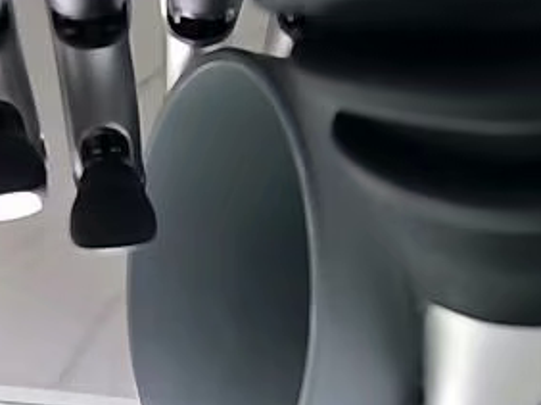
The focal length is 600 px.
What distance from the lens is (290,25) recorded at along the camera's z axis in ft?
0.243

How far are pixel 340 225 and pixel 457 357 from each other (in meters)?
0.029

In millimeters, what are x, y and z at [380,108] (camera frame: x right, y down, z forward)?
(12, -10, 70)

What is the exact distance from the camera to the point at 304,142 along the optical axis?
0.334ft

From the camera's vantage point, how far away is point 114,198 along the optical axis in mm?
128

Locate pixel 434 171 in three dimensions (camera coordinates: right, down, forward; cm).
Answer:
(1.9, -0.3, 7.6)

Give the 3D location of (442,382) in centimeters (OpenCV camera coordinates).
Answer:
(3.0, 3.2, 10.8)

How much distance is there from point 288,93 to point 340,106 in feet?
0.089

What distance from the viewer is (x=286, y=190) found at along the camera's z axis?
0.162 m

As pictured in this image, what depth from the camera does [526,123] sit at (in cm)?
6.4

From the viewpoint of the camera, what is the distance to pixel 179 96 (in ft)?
0.436

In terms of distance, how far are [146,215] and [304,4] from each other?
0.251 feet

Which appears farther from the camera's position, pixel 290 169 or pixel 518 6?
pixel 290 169

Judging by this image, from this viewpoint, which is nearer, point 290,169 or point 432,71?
point 432,71

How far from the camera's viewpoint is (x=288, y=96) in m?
0.103

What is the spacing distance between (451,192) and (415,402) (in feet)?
0.198

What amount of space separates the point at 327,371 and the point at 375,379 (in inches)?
0.43

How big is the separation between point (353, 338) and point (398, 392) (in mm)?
18

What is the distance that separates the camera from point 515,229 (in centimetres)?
7.8

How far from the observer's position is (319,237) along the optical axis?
0.102 meters
